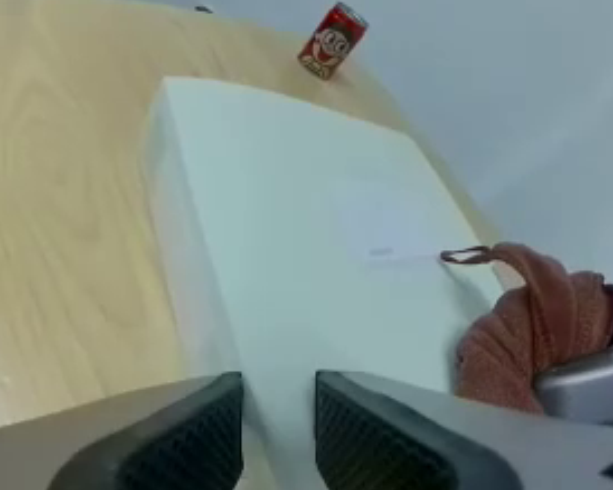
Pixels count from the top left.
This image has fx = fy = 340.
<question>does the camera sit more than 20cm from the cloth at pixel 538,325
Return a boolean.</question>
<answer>false</answer>
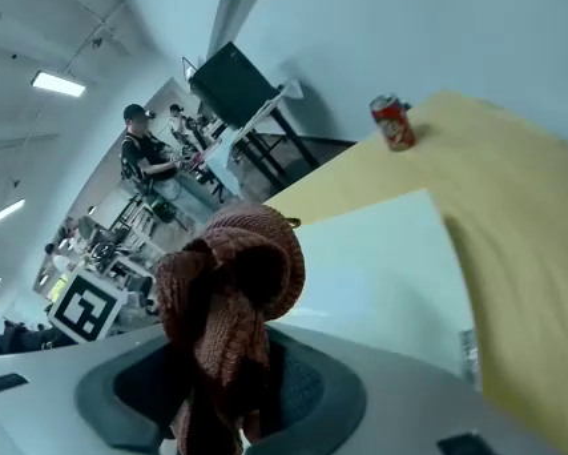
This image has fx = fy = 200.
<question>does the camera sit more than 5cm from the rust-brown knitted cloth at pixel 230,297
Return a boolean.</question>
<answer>true</answer>
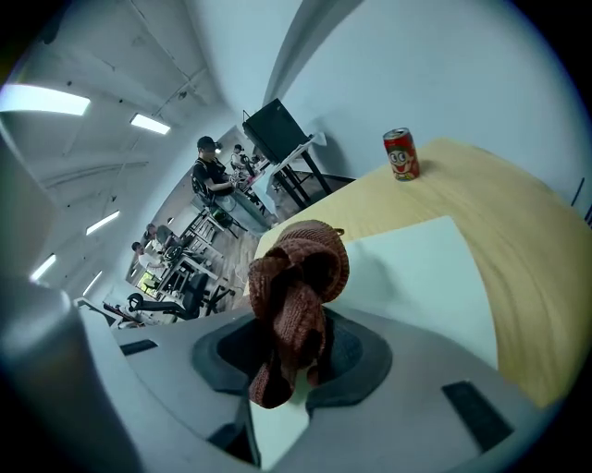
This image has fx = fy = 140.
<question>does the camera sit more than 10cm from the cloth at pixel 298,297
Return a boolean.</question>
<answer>false</answer>
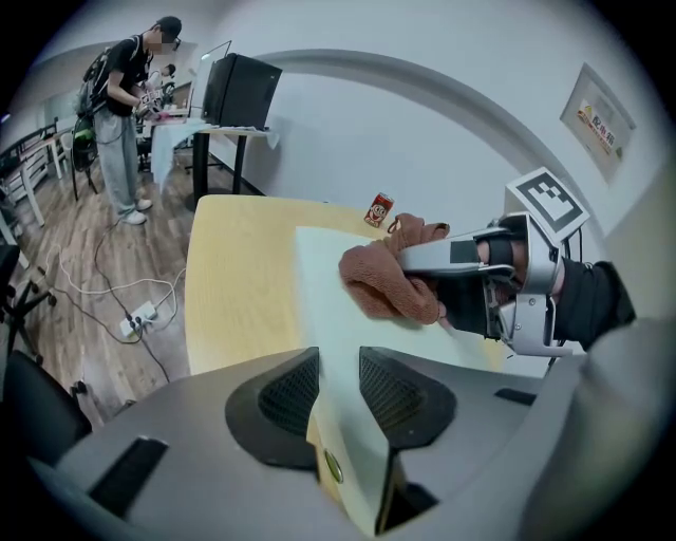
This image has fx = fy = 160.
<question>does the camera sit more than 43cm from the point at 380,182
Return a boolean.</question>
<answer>true</answer>
